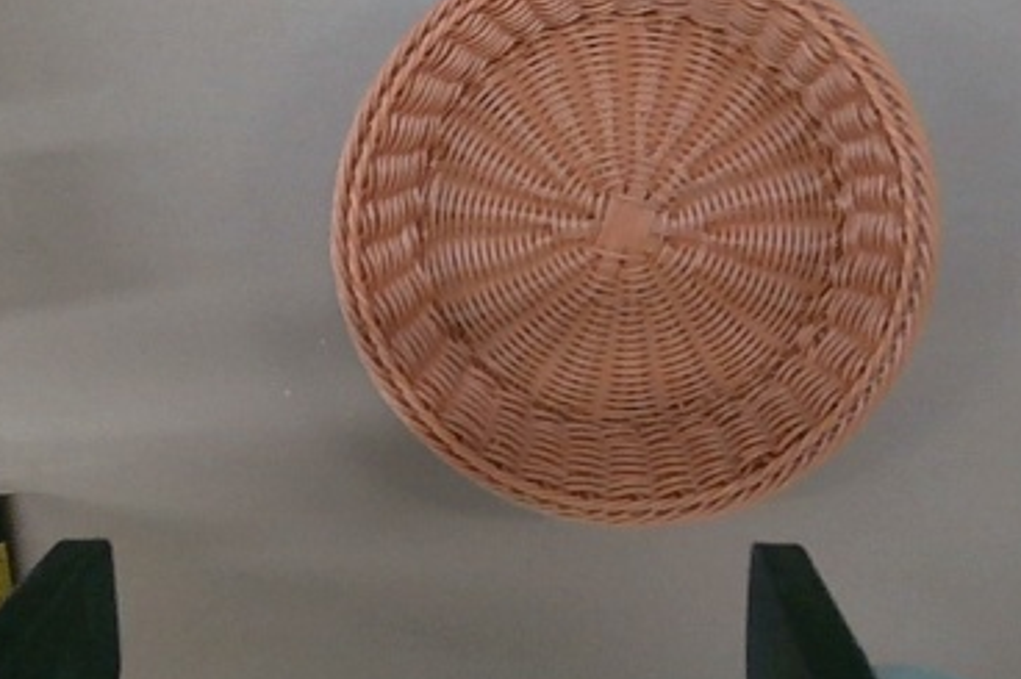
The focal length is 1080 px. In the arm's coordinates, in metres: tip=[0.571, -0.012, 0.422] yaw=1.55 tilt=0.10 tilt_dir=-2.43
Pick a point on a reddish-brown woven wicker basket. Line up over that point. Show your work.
Reddish-brown woven wicker basket: at (639, 234)
Going straight down, the gripper lands at: (546, 242)
Gap right in the picture ≈ 0.049 m
Gap up in the picture ≈ 0.004 m
Picture right, in the arm's axes = (cos(yaw), sin(yaw)) = (cos(1.55), sin(1.55)) = (0.021, 1.000)
Picture up, in the arm's axes = (-sin(yaw), cos(yaw)) = (-1.000, 0.021)
Move = gap right × picture right + gap up × picture up = 0.049 × (0.021, 1.000) + 0.004 × (-1.000, 0.021) = (-0.003, 0.049) m
Goal = tip + move = (0.571, -0.012) + (-0.003, 0.049) = (0.568, 0.037) m
Length of the move = √((-0.003)² + 0.049²) = 0.049 m
Lined up already (within 0.02 m)? 0.049 ≥ 0.02, so no
